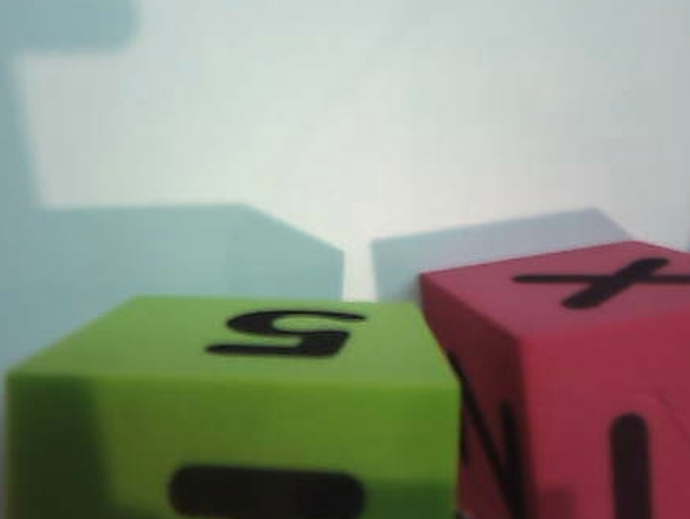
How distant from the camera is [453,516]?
0.084 metres

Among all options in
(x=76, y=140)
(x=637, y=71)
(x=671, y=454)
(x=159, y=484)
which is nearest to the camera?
(x=159, y=484)

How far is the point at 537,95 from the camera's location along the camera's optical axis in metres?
0.156

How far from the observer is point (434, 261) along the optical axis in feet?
0.520

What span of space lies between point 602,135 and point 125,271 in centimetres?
10.6

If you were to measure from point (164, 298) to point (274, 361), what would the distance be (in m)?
0.049

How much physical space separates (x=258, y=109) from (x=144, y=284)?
0.139ft

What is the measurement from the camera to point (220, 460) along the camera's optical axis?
8.2 cm

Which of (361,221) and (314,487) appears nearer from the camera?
(314,487)

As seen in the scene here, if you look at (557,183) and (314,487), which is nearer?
(314,487)

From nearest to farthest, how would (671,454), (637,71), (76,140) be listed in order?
1. (671,454)
2. (76,140)
3. (637,71)

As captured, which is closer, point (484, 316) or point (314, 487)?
point (314, 487)

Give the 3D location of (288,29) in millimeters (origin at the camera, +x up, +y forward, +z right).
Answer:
(46, 143, -11)

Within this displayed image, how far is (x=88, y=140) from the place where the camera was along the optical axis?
0.457ft

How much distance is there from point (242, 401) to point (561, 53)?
4.39 inches

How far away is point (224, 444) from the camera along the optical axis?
0.081 metres

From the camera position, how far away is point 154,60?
139 millimetres

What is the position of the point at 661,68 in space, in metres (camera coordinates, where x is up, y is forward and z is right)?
(0.042, 0.161, 0.069)

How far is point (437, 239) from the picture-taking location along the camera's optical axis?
158 millimetres

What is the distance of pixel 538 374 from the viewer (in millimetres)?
112

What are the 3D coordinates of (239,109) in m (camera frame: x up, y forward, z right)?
(0.030, 0.144, -0.021)

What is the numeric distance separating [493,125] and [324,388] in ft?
0.302
